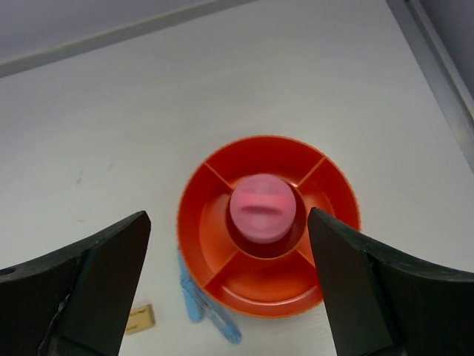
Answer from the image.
To grab the pink-capped bottle, do I steer left or right? right
Along the approach axis only, how far from the fingertips to the pink-capped bottle? Report lengths in millimetres. A rough figure will do. Just the number. 27
Work out how far left or right the red-orange bowl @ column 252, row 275 is from the claw. Report lengths in millimetres. A rough figure will do. Just the number. Positive means right. 17
Along the approach direction, how far must the gripper still advance to reach the blue stick? Report lengths in millimetres. A rough figure will do. Just the number. 12
Quick one: depth of the red-orange bowl? Report lengths in millimetres. A rough figure will do. Just the number. 246
Should the end effector go left or right so it's aligned with the blue stick? left
